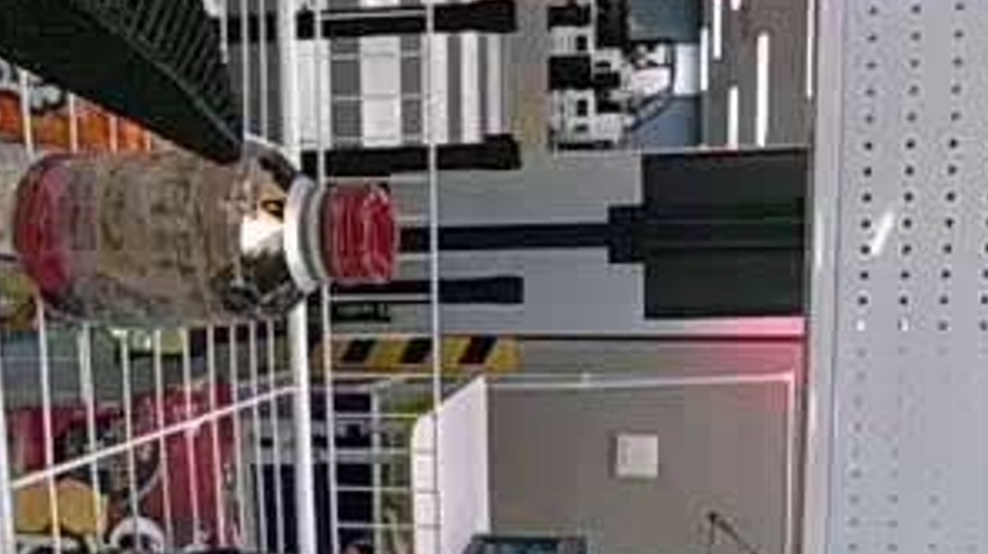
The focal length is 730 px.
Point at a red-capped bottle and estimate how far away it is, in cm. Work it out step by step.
Location: (175, 238)
Edges: (15, 248), (392, 223)
Apparent size = √((392 − 15)² + (248 − 223)²) = 378 px
Actual size ≈ 13.2 cm
Distance from the camera = focal length × actual size ÷ apparent size = 730 × 13.2 ÷ 378 = 25.5 cm
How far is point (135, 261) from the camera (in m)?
0.251
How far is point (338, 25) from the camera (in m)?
1.643
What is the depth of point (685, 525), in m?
2.152
